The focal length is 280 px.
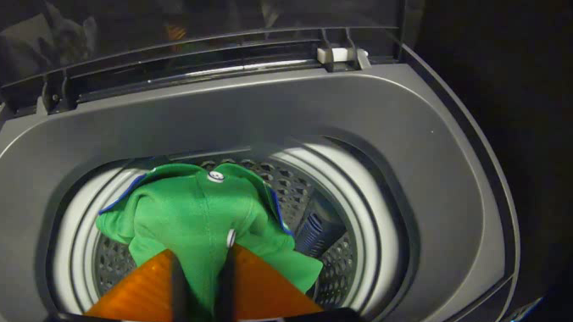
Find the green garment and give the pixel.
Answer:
[196, 221]

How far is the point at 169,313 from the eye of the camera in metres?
0.078

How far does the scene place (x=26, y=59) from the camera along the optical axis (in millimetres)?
135

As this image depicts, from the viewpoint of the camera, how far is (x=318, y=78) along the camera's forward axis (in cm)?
19.9

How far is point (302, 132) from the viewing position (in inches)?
9.82

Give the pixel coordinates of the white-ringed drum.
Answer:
(348,204)

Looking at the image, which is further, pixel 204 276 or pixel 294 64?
pixel 294 64

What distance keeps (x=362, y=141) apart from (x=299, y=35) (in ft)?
0.401

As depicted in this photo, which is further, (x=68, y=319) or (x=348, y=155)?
(x=348, y=155)

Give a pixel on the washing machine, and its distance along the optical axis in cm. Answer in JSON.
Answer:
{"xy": [238, 119], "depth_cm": 22.0}

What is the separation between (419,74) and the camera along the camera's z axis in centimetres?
20.8

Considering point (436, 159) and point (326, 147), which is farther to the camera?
point (326, 147)

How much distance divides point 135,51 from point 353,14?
17.5 cm

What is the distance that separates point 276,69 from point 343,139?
0.103 metres

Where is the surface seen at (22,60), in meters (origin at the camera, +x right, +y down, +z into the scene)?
(-0.207, -0.094, 0.133)

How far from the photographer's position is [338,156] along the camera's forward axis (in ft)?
0.881

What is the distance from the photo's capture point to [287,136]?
25.2 cm

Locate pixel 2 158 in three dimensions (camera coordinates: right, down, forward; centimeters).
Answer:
(-20.7, 0.4, 12.7)

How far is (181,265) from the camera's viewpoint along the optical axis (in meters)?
0.117

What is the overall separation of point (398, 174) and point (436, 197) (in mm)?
46
